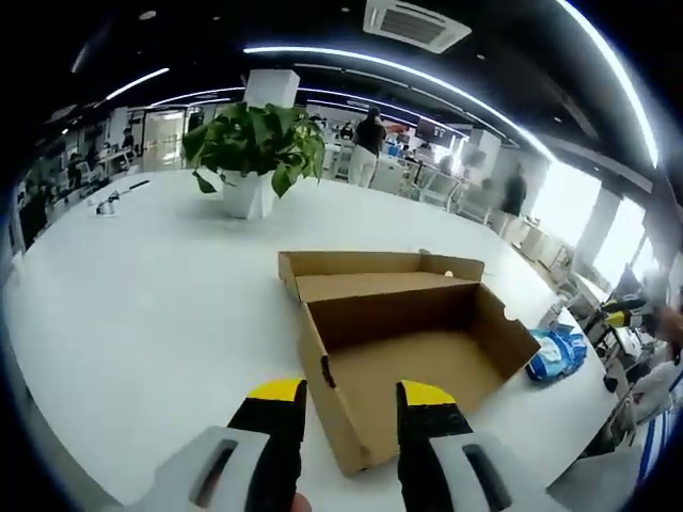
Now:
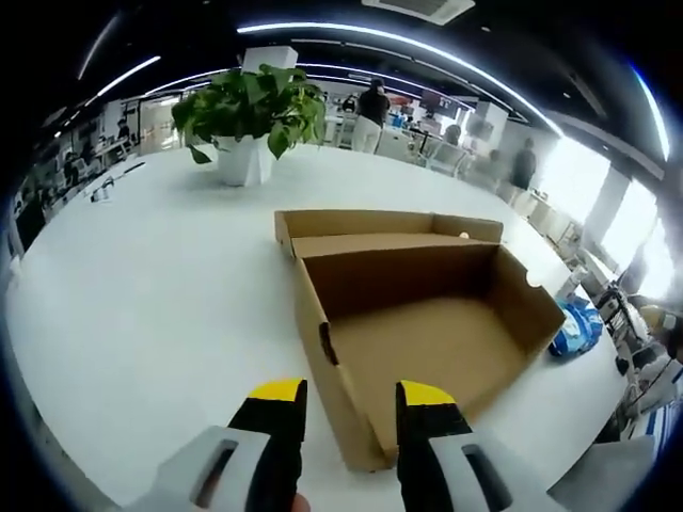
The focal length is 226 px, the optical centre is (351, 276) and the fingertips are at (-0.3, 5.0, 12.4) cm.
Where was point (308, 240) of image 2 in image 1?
[310, 280]
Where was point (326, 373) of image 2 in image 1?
[324, 397]
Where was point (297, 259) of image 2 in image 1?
[302, 303]
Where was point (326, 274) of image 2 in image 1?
[325, 313]
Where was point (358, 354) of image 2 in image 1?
[353, 381]
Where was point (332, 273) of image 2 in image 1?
[331, 312]
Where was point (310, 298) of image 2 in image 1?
[312, 336]
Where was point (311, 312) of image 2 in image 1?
[313, 347]
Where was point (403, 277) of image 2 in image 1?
[392, 314]
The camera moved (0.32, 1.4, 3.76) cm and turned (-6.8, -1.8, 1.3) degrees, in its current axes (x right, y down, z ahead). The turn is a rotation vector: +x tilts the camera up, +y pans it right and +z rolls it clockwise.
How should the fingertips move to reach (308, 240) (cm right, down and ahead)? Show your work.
Same point in image 1: (310, 280)
Lens distortion: small
With the camera's turn undone = (310, 280) rotated by (6.8, 1.8, -1.3) degrees = (317, 254)
Parallax in y = 254 - 240 = 14 px
Pixels from centre = 254 - 276 = -22 px
Depth = (focal length · move down - pixels from centre · move ahead) / parallax = (226 · 1.4 - (-22) · 3.76) / 14 = (316.4 - (-82.72)) / 14 = 399.12 / 14 = 28.5 cm
Right of the camera = (x - centre x) · depth / focal length = (308 - 351) · 28.5 / 226 = -5.4 cm
Down from the camera = (y - centre y) · depth / focal length = (240 - 276) · 28.5 / 226 = -4.5 cm
Offset = (right, down, depth) - fingertips = (-5.4, -4.5, 28.5) - (-0.3, 5.0, 12.4) = (-5.1, -9.5, 16.1) cm
Between the fingers? no
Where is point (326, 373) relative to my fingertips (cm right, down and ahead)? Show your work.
Same point in image 1: (324, 397)
Lens distortion: too large to triangulate
Estimated depth ≈ 13.8 cm
Right of the camera ≈ -1.7 cm
Down from the camera ≈ 6.4 cm
Offset = (right, down, depth) - fingertips = (-1.7, 6.4, 13.8) - (-0.3, 5.0, 12.4) = (-1.4, 1.4, 1.4) cm
Between the fingers? maybe
